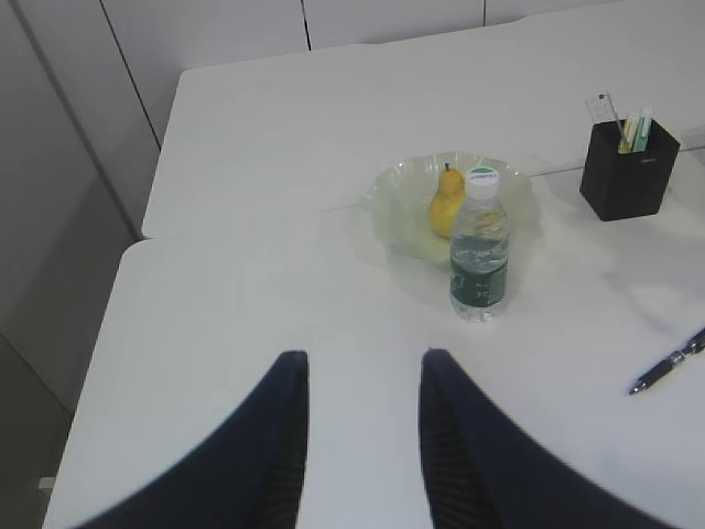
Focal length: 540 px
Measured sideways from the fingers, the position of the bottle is 11.8 centimeters right.
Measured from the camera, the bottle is 52.4 centimeters away.
